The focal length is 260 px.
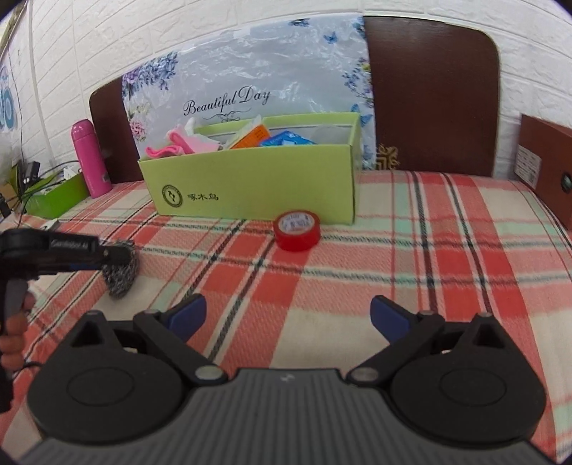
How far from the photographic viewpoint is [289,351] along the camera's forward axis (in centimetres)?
16.8

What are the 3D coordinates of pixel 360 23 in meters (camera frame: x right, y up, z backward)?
(0.105, 0.295, -0.280)

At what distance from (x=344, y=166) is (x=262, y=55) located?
9.93 inches

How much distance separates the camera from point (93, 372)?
45 millimetres

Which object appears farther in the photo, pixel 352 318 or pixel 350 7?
pixel 350 7

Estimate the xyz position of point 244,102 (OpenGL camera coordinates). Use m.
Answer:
(-0.068, 0.210, -0.394)

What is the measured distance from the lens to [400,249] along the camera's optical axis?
236 mm

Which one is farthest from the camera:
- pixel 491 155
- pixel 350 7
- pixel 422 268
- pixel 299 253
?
pixel 491 155

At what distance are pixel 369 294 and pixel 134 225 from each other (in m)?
0.330

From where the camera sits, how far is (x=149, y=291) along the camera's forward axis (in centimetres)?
23.1

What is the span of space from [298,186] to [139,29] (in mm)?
502

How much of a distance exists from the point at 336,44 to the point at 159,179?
311mm

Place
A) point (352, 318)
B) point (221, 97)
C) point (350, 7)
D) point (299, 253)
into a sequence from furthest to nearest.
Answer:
1. point (221, 97)
2. point (350, 7)
3. point (299, 253)
4. point (352, 318)

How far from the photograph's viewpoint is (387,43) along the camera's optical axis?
0.287 metres

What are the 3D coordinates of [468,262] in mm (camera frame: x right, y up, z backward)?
(167, -29, -203)

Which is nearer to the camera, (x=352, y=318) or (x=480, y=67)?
(x=352, y=318)

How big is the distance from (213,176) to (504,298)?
317mm

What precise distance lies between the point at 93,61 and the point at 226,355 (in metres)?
0.719

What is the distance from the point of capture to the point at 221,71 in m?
0.372

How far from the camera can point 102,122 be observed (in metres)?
0.501

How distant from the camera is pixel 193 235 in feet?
0.987

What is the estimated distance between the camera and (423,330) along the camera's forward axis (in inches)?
2.91

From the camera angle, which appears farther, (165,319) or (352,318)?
(352,318)
